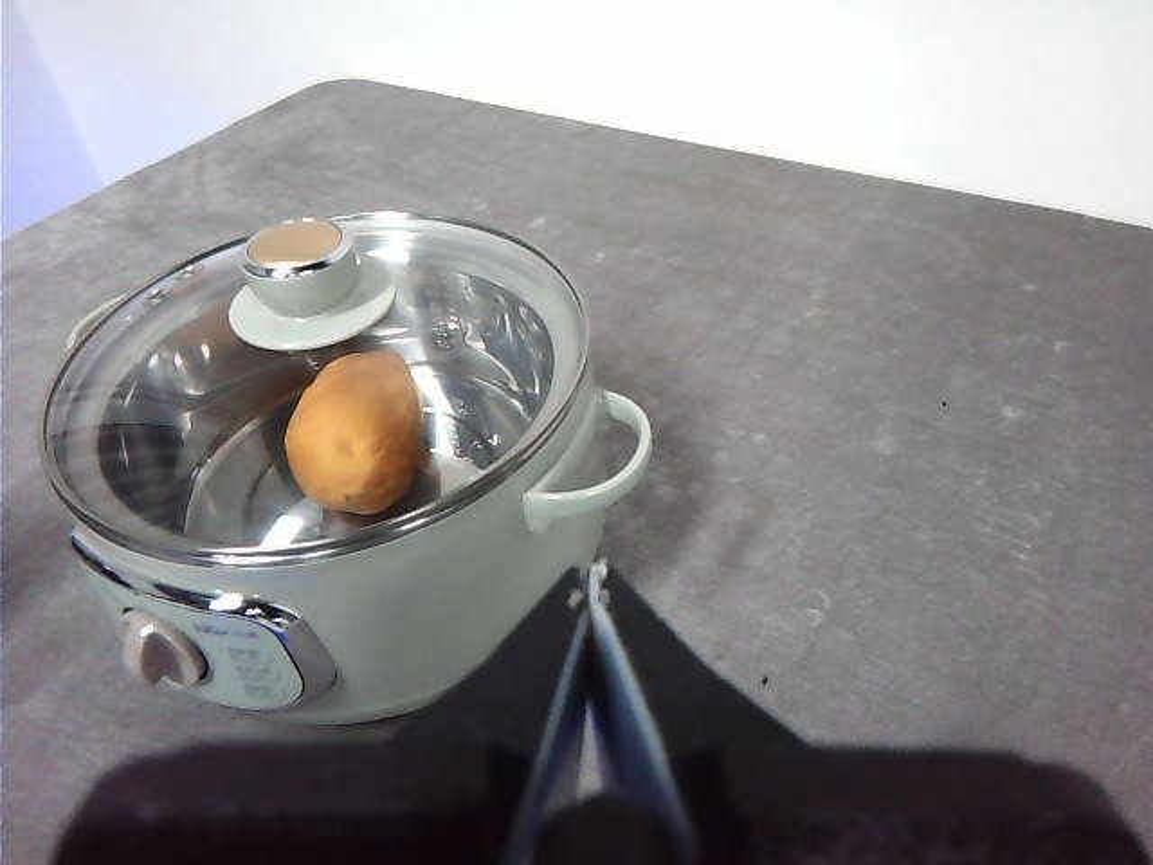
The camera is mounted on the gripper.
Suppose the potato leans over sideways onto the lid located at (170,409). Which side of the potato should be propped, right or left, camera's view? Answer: left
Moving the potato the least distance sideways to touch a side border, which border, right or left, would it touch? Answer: left
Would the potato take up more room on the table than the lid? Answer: no
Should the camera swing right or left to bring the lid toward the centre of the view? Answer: left
